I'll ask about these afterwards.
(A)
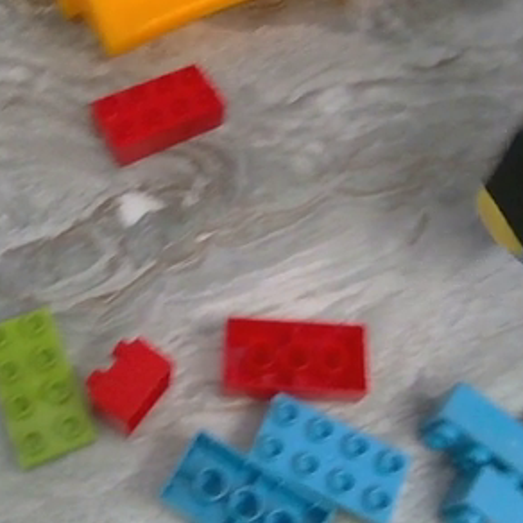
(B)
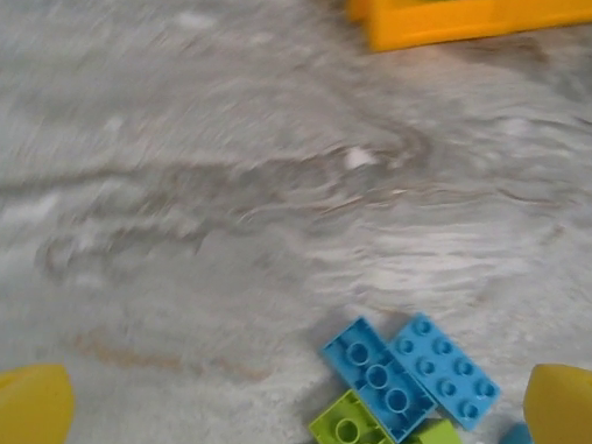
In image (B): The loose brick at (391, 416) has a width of 3.0 cm.
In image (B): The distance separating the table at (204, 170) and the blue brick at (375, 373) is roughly 17.4 cm.
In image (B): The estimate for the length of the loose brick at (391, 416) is 6.3 cm.
